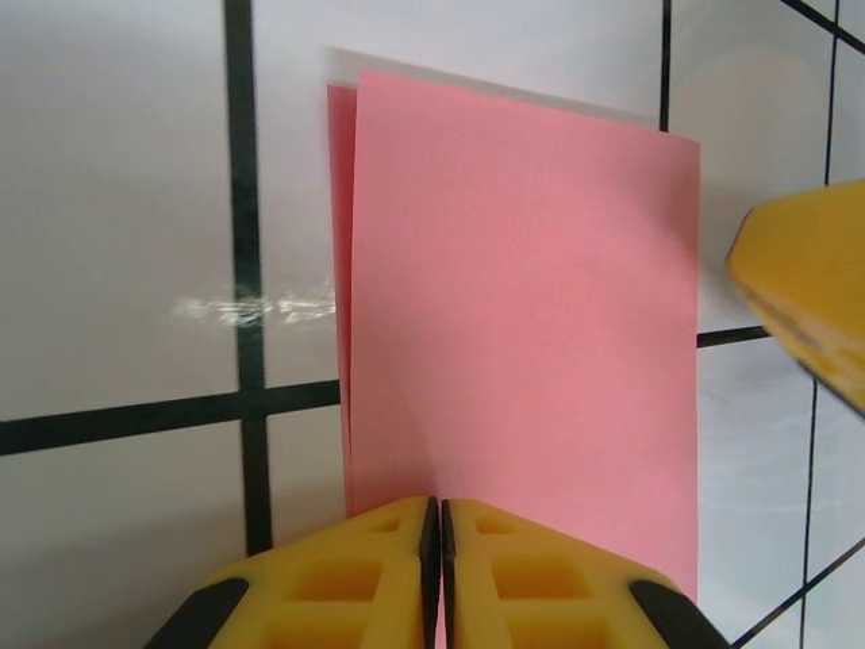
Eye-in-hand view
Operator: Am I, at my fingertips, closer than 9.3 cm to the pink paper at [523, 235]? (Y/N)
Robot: Y
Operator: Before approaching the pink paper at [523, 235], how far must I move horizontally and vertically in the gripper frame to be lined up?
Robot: right: 1.7 cm, up: 4.2 cm
